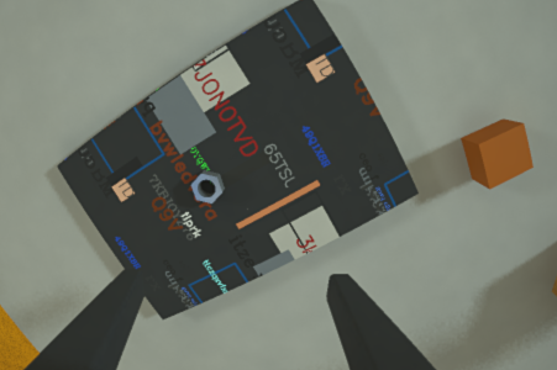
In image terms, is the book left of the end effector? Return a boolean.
false
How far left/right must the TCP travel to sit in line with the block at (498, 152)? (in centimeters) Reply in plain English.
Approximately 14.9 cm right.
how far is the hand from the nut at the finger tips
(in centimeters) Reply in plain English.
Something like 9.0 cm.
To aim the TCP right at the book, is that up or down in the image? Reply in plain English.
Go up.
